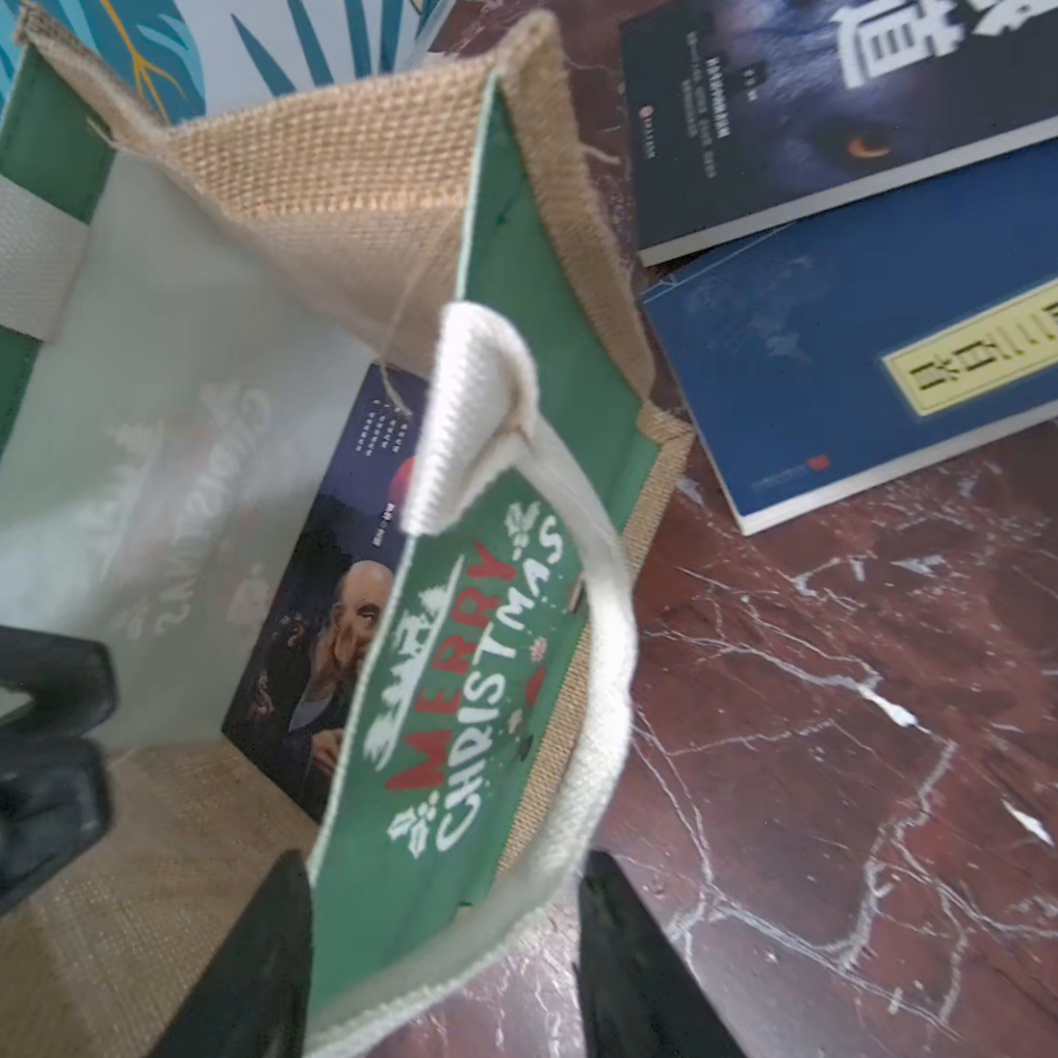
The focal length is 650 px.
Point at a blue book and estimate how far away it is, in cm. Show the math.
Position in the image: (920, 321)
Opposite edges: (913, 184), (1009, 433)
Span in the image = sqrt((1009 - 913)^2 + (433 - 184)^2) = 267 px
Real span: about 11.2 cm
Depth = focal length * real span / span in the image = 650 * 11.2 / 267 = 27.3 cm
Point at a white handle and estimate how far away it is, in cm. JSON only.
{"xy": [490, 433], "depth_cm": 12.3}
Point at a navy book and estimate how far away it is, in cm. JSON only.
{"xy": [843, 72], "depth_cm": 30.4}
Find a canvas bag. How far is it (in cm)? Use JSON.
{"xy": [400, 200], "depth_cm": 15.2}
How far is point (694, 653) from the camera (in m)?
0.299
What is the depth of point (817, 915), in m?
0.260
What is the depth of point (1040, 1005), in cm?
22.8
